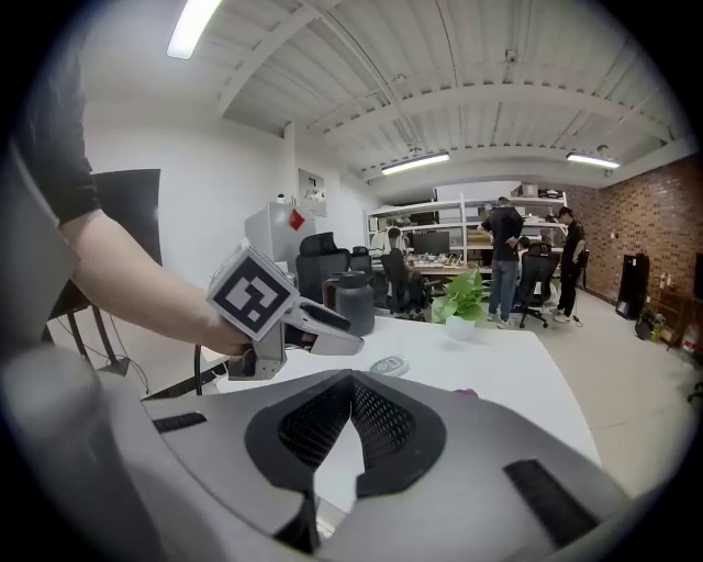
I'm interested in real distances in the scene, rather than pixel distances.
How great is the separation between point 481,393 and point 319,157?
2.91m

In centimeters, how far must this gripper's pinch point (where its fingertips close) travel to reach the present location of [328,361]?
36.9

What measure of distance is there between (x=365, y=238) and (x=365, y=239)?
2.5cm

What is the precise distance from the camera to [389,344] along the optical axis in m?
0.50

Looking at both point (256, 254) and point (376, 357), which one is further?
point (376, 357)

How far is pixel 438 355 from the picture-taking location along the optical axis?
405 mm

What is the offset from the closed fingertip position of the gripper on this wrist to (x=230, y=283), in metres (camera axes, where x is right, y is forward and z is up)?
(-0.094, 0.012, 0.053)

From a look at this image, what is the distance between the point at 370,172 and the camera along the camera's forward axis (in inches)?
131.12

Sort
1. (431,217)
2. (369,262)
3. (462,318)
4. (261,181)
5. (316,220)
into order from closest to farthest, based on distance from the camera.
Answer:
(462,318) → (261,181) → (316,220) → (369,262) → (431,217)

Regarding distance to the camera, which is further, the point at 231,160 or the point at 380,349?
the point at 231,160

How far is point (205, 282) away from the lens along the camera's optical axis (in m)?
1.21

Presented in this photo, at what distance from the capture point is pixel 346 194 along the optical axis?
2.89m

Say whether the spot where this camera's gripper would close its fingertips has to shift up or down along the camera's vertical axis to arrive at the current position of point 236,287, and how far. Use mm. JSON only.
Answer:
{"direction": "up", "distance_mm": 50}

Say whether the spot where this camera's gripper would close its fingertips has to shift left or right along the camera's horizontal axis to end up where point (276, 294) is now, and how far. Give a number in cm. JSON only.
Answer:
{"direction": "left", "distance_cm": 5.9}

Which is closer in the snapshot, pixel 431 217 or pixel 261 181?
pixel 261 181

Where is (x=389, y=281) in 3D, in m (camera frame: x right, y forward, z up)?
(0.418, 1.866, 0.017)

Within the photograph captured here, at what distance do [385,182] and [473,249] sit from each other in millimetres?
2520

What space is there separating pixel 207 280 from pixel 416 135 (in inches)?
139.47

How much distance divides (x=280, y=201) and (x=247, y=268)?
1.59 m

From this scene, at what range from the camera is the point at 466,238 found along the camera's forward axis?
102.73 inches

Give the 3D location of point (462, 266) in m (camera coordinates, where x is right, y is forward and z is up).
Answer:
(1.628, 2.182, 0.251)

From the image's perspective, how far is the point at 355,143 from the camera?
2.36 metres

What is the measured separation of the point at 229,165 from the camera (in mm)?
1254

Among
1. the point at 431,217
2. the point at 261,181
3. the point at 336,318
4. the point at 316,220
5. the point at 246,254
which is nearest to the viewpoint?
the point at 246,254

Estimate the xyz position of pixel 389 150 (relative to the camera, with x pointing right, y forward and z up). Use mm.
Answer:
(699, 2637, 2533)

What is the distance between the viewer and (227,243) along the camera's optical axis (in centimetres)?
137.7

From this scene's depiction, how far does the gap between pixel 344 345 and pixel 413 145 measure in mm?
3443
